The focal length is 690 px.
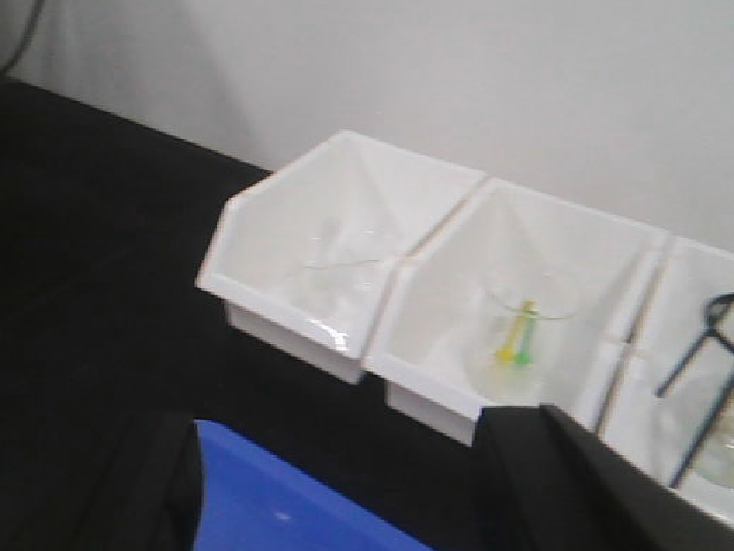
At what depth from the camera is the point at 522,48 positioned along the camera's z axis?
631mm

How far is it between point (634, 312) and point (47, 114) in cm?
85.3

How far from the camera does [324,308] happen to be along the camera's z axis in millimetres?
627

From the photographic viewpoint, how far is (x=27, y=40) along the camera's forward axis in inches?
37.75

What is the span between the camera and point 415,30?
2.212 ft

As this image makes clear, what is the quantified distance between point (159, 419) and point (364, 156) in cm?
61.3

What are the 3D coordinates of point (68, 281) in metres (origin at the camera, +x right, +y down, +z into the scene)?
(-0.293, 0.006, 0.670)

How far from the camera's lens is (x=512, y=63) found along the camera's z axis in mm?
642

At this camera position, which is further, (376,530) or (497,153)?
(497,153)

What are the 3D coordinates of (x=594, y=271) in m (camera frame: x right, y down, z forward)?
(0.197, -0.003, 0.614)

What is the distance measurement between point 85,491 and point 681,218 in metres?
0.632

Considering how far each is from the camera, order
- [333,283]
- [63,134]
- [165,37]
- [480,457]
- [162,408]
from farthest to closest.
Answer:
[63,134] > [165,37] > [333,283] > [162,408] > [480,457]

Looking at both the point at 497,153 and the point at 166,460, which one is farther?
the point at 497,153

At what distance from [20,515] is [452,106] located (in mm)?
512

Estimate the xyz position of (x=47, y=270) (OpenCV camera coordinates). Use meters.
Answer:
(-0.320, -0.005, 0.682)

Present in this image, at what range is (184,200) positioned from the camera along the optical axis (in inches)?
32.33

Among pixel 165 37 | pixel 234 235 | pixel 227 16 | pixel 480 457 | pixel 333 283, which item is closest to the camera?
pixel 480 457

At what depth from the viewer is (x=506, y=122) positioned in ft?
2.198

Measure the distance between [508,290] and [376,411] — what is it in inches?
7.29

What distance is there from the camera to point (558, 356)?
0.536m

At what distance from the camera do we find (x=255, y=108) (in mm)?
820

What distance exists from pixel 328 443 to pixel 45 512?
45.4 cm
